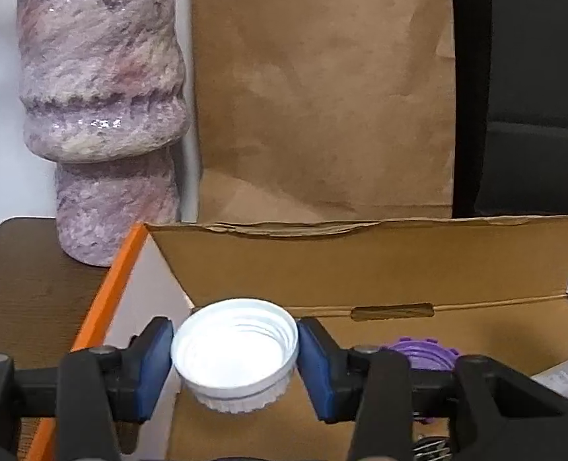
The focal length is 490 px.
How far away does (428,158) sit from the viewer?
14.30 inches

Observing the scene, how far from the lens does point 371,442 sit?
70 mm

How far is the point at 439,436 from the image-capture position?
0.715 ft

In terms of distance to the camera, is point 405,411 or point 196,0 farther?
point 196,0

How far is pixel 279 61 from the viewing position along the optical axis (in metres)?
0.357

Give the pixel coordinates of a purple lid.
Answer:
(421, 354)

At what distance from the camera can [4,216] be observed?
0.501 meters

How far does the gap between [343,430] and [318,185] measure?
0.646 feet

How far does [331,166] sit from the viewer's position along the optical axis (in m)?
0.373

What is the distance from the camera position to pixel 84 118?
0.315 meters

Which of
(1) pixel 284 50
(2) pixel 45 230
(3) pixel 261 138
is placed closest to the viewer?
(1) pixel 284 50

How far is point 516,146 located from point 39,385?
32.7 cm

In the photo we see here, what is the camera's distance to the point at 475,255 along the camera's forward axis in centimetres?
31.5

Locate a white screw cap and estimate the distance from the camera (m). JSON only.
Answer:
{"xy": [236, 364], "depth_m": 0.132}

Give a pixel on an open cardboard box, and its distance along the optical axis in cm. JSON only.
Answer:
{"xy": [371, 255], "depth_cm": 31.2}

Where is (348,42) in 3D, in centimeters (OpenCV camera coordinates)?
(4.9, -13.7, 34.3)

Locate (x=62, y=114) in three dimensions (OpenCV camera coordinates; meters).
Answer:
(-0.154, -0.081, 0.313)

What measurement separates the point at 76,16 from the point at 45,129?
8.6cm

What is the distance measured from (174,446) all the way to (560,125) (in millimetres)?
323

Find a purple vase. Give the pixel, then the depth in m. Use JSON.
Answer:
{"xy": [104, 123], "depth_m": 0.318}

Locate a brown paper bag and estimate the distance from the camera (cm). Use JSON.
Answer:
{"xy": [321, 70], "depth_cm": 35.2}
